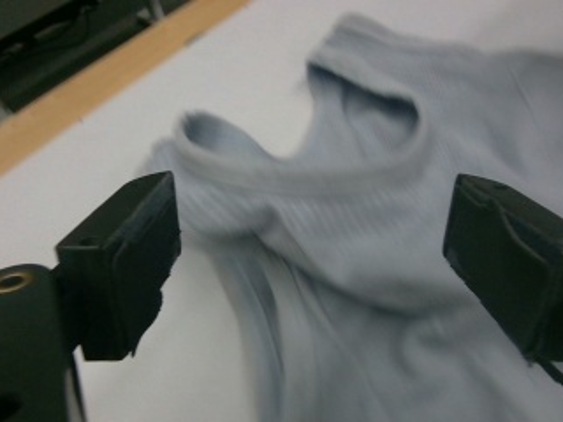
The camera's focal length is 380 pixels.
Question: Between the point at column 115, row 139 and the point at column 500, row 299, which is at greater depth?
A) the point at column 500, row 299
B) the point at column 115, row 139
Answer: B

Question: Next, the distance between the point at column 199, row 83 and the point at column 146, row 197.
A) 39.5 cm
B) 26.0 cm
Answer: B

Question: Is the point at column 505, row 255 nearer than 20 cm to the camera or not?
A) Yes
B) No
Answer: A

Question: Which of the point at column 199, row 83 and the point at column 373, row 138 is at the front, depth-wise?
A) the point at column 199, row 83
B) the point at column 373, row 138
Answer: B

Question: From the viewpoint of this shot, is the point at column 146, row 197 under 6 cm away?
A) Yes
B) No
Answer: B

